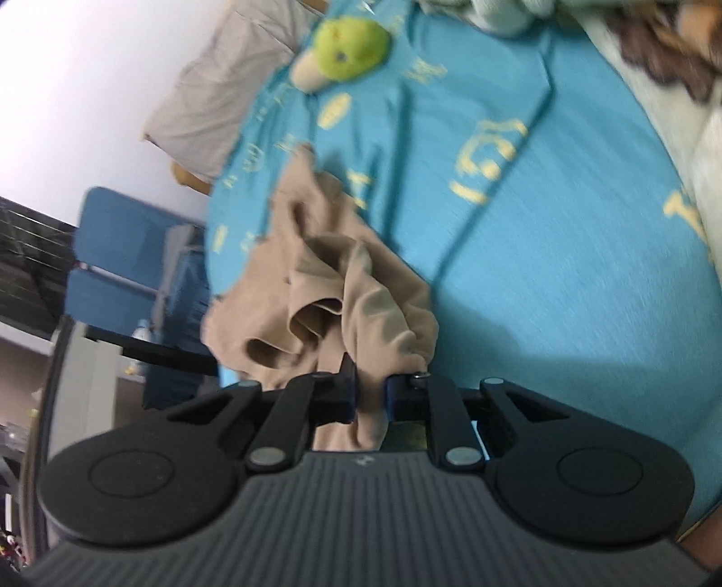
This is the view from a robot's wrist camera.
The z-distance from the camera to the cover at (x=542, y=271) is 16 centimetres.
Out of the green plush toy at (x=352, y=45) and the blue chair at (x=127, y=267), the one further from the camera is the blue chair.
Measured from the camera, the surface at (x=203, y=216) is 131 centimetres away.
